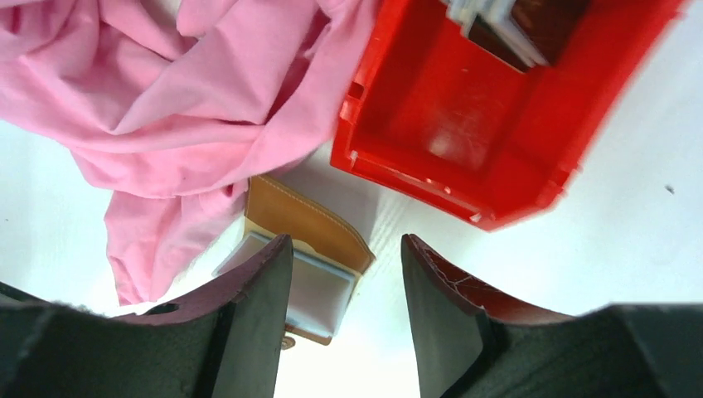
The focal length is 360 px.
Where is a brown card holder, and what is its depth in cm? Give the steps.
Position in the image: (279, 211)
Endpoints: (247, 200), (373, 254)
Apparent size = √((373 − 247)² + (254 − 200)²) = 137 px
Physical size ≈ 10.1 cm
Depth = focal length × physical size ÷ apparent size = 360 × 10.1 ÷ 137 = 26.5 cm
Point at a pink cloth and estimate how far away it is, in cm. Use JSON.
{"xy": [181, 112], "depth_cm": 20.6}
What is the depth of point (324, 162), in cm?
27.2
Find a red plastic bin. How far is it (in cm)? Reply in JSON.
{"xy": [467, 133], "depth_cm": 25.1}
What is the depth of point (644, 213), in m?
0.256
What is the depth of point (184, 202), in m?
0.266
